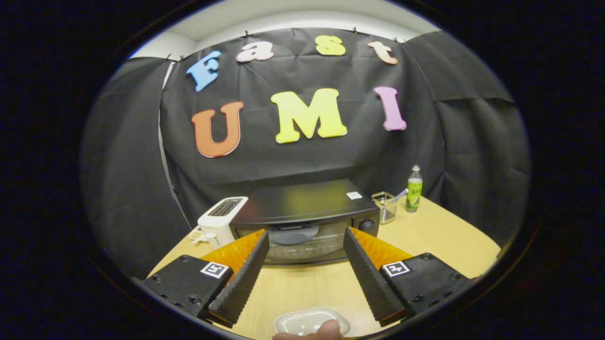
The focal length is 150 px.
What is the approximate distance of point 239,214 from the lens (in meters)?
0.316

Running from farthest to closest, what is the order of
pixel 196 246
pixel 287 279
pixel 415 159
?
1. pixel 415 159
2. pixel 196 246
3. pixel 287 279

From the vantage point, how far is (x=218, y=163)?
0.648 meters

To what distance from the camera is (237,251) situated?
9.2 centimetres

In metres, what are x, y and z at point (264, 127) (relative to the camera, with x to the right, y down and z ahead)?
(-0.196, -0.237, 0.656)

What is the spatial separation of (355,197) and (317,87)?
25.57 inches

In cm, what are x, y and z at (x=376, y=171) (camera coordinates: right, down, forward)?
(35.4, -0.7, 71.7)

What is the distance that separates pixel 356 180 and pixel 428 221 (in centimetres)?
41.9

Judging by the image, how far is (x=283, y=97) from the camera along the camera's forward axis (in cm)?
65.0

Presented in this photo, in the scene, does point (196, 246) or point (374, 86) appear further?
point (374, 86)

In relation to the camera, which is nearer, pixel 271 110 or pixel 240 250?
pixel 240 250

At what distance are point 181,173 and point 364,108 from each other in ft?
3.503

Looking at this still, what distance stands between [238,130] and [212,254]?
68.5 cm

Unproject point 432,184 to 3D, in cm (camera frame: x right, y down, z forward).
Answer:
(81.6, 9.3, 72.5)

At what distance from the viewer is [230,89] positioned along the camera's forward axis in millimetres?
607

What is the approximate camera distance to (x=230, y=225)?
27.3 centimetres

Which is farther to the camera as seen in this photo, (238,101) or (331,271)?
(238,101)

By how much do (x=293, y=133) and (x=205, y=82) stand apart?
668 millimetres

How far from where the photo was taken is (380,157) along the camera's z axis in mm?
708

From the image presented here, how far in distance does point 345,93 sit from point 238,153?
0.637 metres

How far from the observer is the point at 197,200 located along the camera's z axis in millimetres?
683

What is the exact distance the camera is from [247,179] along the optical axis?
668 millimetres

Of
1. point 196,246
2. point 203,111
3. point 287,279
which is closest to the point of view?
point 287,279
